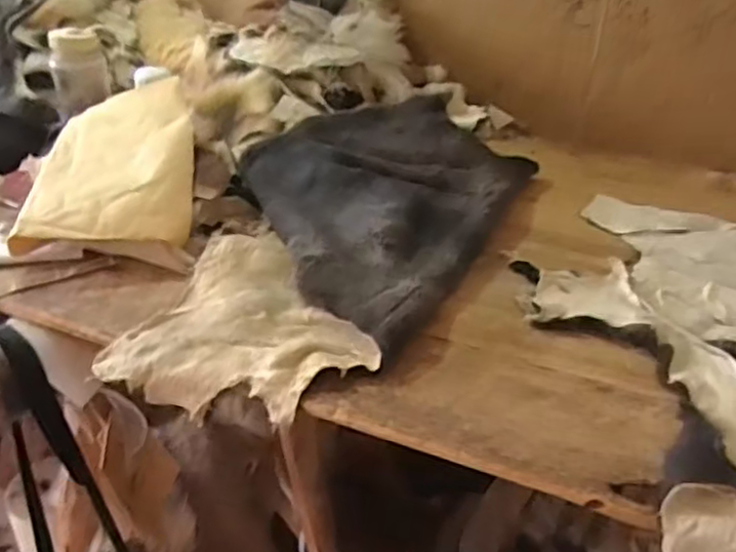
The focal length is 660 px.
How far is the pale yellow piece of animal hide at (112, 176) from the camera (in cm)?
86.8
